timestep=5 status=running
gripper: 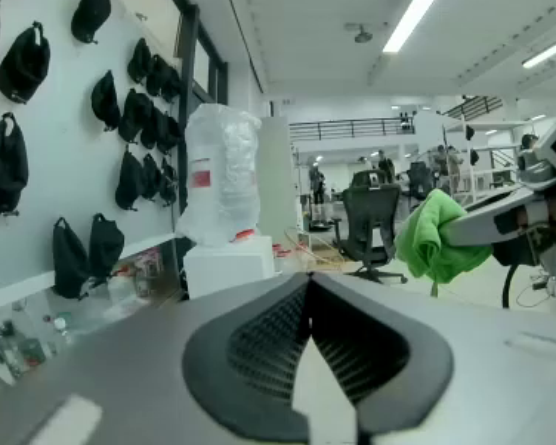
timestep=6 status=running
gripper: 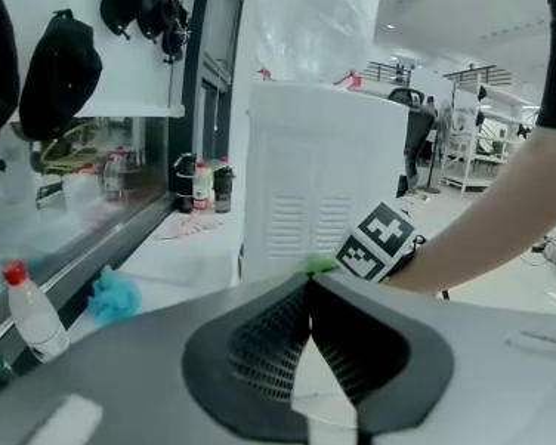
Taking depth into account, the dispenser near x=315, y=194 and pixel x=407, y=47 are 5.14m apart.
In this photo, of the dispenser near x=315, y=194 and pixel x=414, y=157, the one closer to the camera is the dispenser near x=315, y=194.
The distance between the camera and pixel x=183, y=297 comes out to 0.50m.
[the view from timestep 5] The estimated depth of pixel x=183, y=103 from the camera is 1.35m.
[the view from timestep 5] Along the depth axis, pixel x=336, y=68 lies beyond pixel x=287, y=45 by 0.67m.
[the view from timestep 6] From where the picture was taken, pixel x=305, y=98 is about 0.29m away.
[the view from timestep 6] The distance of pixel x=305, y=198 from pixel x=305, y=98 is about 0.16m.
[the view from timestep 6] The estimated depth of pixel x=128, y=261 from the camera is 0.58m.
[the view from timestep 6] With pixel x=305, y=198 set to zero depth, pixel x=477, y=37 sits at 1.78m.
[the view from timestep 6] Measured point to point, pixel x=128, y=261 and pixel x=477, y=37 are 5.45m apart.
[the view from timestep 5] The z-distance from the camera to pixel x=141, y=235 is 1.12m.
